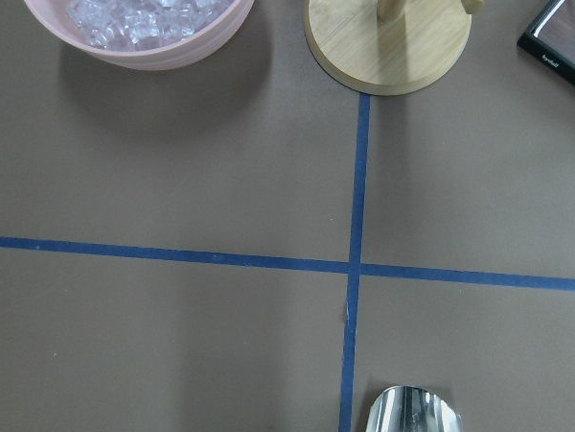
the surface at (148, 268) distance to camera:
0.396 m
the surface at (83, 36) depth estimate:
0.361 m
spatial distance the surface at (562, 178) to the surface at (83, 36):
0.420 m
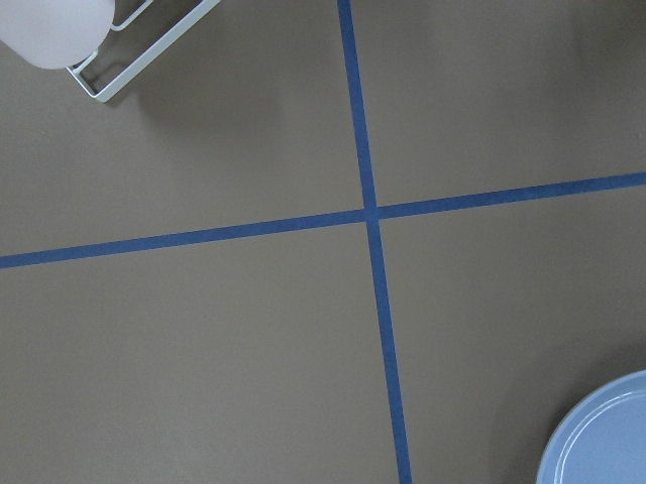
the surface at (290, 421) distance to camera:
0.375 m
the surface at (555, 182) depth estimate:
0.355 m
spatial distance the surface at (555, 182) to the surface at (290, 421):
0.278 m
